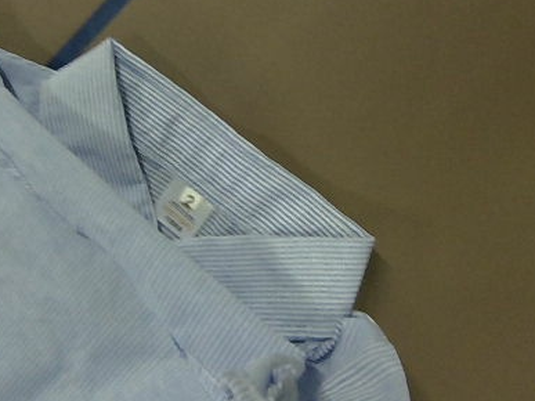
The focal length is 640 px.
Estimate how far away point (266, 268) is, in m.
0.308
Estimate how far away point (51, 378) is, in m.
0.326
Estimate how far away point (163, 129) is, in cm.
31.7
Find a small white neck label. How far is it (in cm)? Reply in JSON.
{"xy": [183, 209], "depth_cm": 32.1}
